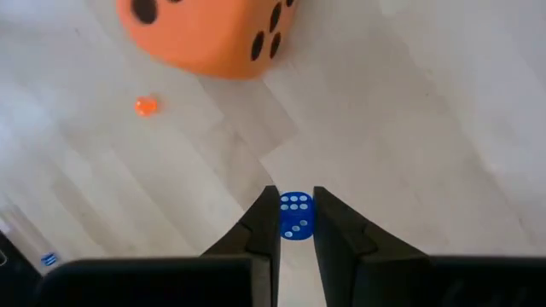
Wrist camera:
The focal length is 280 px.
Less than 30 cm between the lens and the surface at x=363, y=81? Answer yes or no. -> yes
Give me the depth of the small blue die @ x=295, y=216. Round it. -> 10 cm
How far off is the small blue die @ x=295, y=216 from the surface at x=363, y=81? Round it. -> 13 cm
Is the separation between the surface at x=223, y=48 and the camera under 6 cm? Answer yes or no. -> no
farther from camera: the surface at x=477, y=48 than the surface at x=498, y=210? Answer yes or no. -> no
Give the depth of the surface at x=422, y=215 relative to the camera. Round it. -> 21 cm
